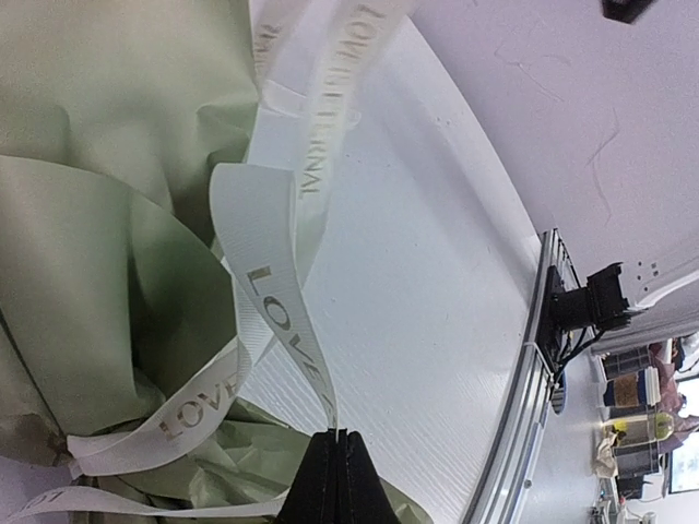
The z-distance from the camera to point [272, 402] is 19.7cm.
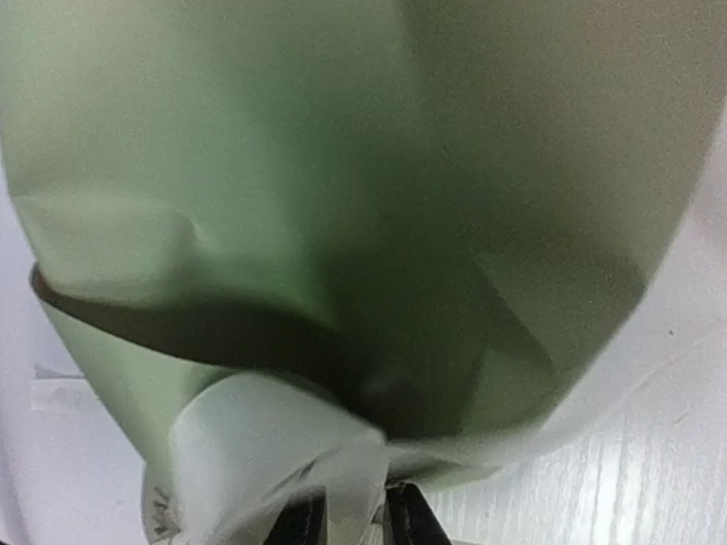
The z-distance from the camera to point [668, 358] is 12.5cm.
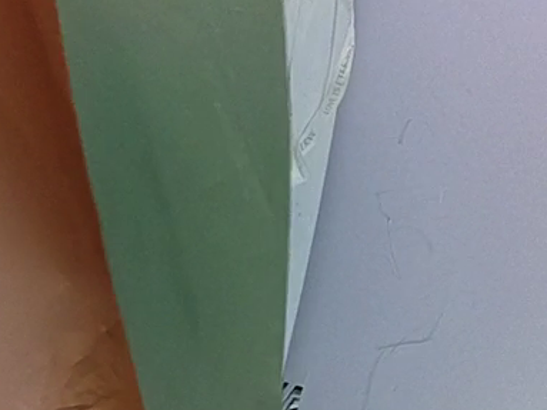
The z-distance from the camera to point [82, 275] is 19.5cm.
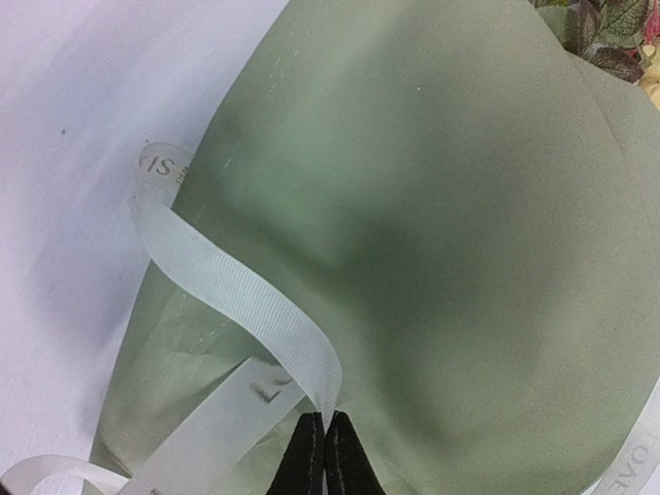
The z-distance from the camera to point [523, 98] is 10.3cm.
